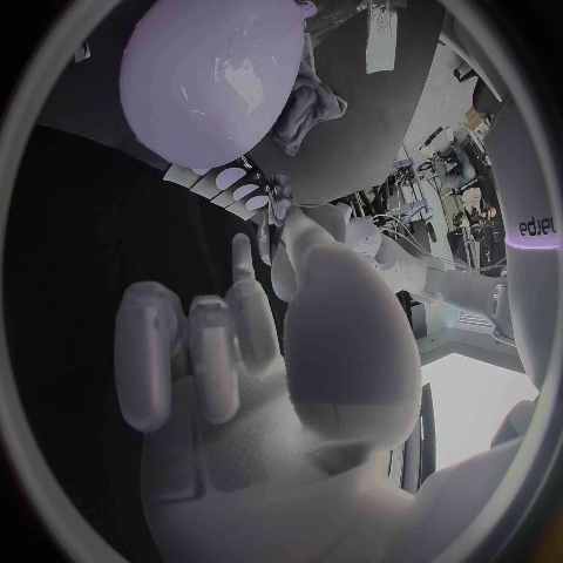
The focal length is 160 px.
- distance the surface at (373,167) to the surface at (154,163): 65.4 cm
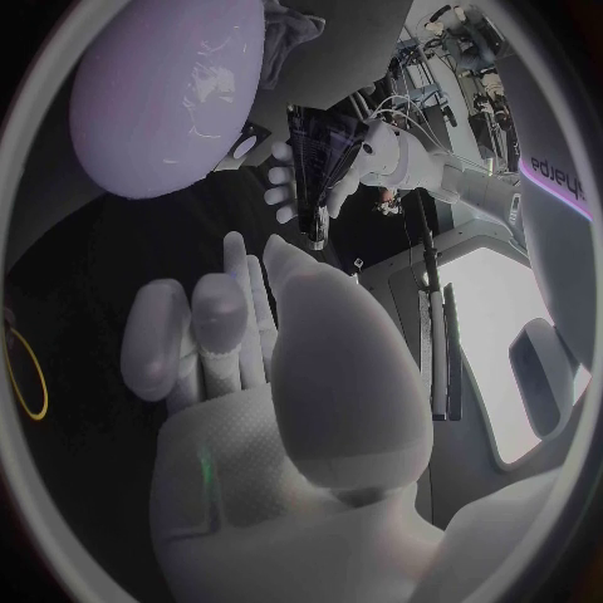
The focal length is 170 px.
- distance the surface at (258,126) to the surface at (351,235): 270.9 cm
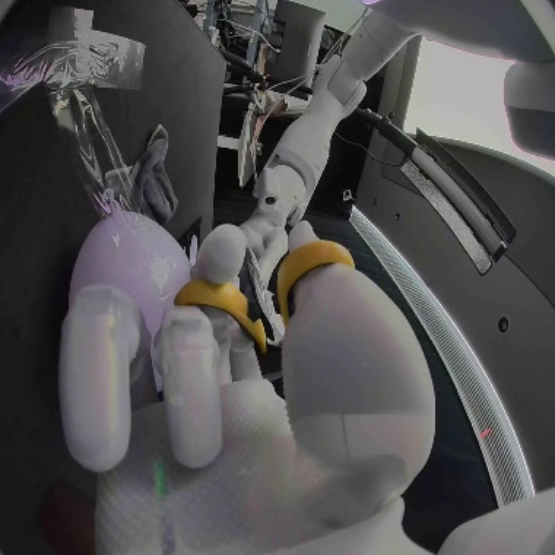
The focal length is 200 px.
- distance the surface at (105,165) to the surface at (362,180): 311.6 cm
